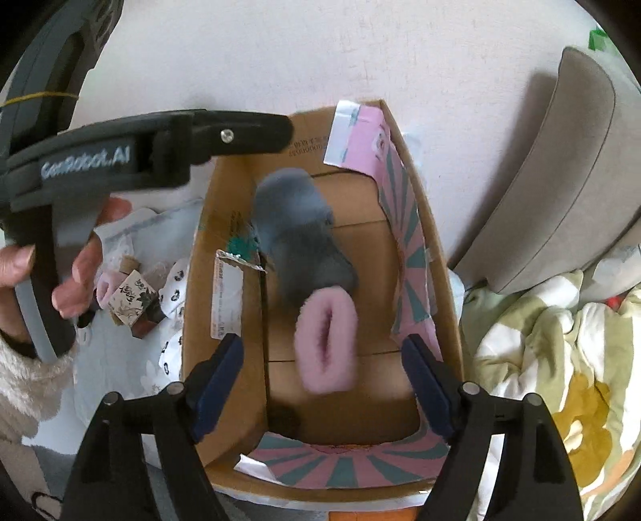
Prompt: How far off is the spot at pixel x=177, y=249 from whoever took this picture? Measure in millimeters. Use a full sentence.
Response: The estimated depth of the spot at pixel x=177, y=249 from the camera is 296 millimeters.

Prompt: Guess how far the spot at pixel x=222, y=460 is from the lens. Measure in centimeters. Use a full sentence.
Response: Along the camera's viewing axis, the spot at pixel x=222, y=460 is 11.6 centimeters out.

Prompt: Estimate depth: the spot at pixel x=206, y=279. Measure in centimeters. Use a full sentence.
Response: The z-distance from the camera to the spot at pixel x=206, y=279 is 16.3 centimeters.

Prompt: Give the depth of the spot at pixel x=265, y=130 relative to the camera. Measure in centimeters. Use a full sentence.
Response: The distance between the lens and the spot at pixel x=265, y=130 is 8.8 centimeters.

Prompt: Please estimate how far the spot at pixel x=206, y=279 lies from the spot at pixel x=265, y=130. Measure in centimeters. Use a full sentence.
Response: The real-world distance between the spot at pixel x=206, y=279 and the spot at pixel x=265, y=130 is approximately 11.4 centimeters.

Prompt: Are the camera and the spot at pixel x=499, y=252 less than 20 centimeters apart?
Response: No

